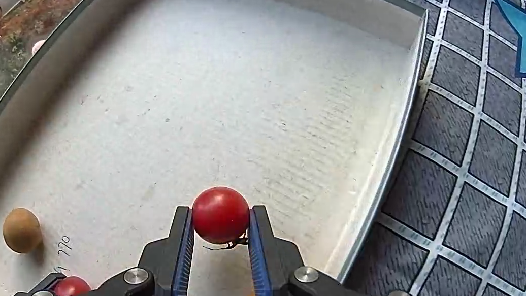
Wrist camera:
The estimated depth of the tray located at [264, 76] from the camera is 17.2 centimeters.
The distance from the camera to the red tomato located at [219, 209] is 11.2 centimeters.
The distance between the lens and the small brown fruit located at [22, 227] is 13.8 centimeters.
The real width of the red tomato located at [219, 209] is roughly 2.1 centimeters.
